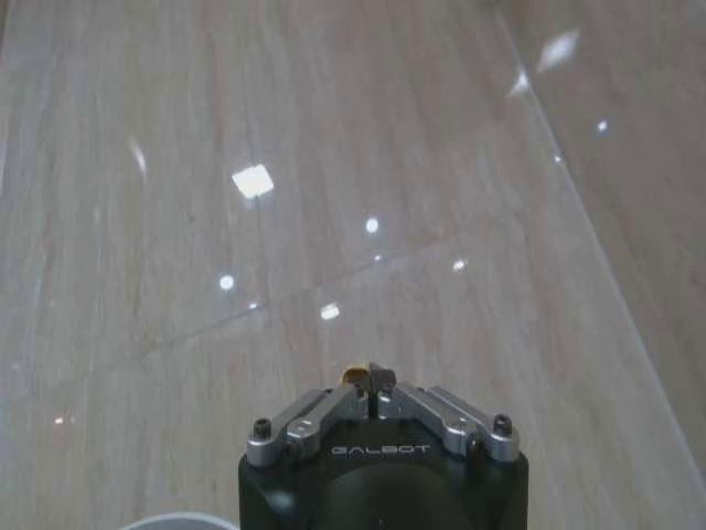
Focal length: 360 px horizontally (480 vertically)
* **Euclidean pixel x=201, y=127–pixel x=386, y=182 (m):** 0.377
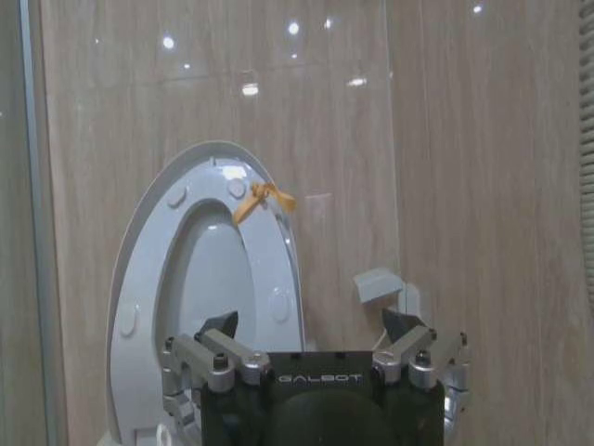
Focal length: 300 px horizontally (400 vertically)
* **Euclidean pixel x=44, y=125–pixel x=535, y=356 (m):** 1.265
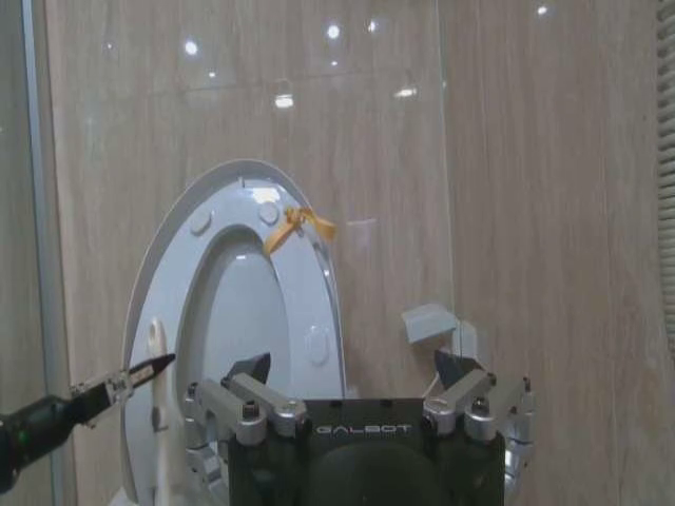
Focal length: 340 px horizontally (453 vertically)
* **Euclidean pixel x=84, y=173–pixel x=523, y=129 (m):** 1.076
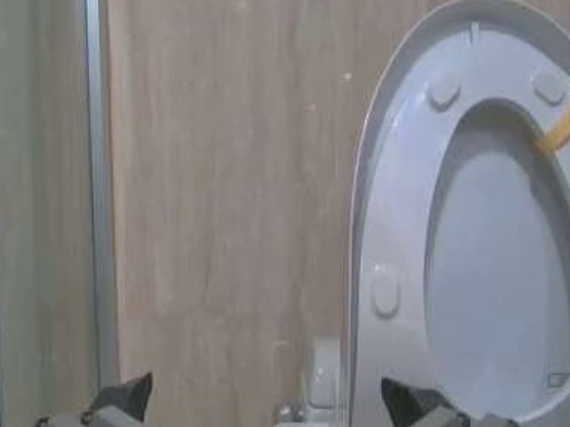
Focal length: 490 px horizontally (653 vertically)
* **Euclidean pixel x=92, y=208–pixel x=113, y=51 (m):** 0.234
